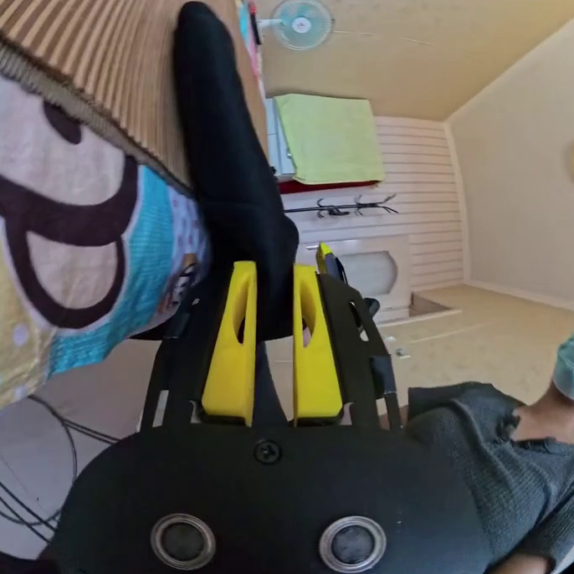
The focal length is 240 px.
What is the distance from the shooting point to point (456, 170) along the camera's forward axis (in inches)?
95.71

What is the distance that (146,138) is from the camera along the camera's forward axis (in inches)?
5.13

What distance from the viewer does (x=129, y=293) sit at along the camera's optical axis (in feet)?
0.42

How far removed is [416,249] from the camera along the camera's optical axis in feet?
8.54

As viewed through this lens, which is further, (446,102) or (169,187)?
(446,102)

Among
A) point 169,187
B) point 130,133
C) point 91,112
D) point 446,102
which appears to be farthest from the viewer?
point 446,102

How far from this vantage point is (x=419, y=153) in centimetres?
241.3

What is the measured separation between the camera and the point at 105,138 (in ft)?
0.29

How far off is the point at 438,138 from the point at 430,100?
0.59 m

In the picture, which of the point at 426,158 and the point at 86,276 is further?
the point at 426,158

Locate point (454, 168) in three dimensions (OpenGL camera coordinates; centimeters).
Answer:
(225.7, 151.8, -244.4)

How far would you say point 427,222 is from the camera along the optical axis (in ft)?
8.39

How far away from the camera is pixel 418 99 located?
193.5cm

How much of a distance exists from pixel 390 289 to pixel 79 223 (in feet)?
9.41

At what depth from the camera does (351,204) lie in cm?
239.4

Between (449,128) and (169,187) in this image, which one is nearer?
(169,187)

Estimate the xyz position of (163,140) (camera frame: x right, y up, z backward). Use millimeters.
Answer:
(-101, 118, -155)

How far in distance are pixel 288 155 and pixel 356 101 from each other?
108.1cm

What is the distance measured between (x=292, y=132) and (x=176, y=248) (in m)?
2.25

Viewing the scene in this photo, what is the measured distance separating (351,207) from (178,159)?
2.44 metres

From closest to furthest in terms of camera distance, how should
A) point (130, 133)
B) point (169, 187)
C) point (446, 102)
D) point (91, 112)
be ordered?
point (91, 112), point (130, 133), point (169, 187), point (446, 102)

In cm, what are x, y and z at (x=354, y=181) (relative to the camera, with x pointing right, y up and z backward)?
(68.5, 104.0, -217.9)

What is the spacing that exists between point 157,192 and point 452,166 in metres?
3.57
